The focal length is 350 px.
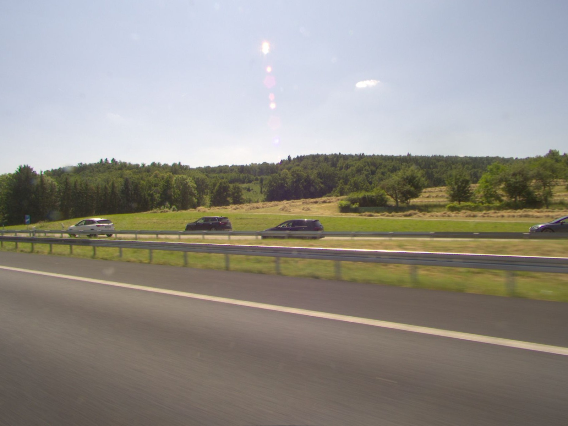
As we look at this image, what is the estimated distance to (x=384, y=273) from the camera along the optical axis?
10387 millimetres

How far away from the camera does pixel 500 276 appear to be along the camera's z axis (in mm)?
9669

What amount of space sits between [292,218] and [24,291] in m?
38.8

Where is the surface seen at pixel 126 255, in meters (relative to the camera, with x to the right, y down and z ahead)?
(-6.90, 1.79, 15.29)

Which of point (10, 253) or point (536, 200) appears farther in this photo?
point (536, 200)

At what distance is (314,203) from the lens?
226 ft

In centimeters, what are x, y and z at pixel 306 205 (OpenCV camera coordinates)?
(431, -151, 6776)

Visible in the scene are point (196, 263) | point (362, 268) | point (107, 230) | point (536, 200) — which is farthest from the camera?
point (536, 200)

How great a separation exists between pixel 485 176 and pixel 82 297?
64.2 m

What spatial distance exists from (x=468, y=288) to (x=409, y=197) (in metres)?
53.0

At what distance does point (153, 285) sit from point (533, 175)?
199 feet

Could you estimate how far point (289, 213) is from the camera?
180 ft

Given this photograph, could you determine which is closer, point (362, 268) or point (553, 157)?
point (362, 268)

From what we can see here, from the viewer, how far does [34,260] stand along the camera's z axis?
14023 millimetres

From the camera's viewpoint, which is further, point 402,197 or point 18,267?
point 402,197

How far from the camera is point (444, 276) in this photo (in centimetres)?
996

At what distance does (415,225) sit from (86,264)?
33144 millimetres

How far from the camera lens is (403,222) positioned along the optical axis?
40.3m

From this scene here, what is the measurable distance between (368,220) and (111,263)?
33.7 m

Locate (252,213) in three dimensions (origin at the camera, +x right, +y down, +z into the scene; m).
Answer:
(-4.69, 0.05, 52.95)

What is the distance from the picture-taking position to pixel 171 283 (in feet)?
28.0

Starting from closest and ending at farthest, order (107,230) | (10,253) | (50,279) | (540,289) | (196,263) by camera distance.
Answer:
(540,289)
(50,279)
(196,263)
(10,253)
(107,230)

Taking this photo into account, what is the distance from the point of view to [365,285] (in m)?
8.36
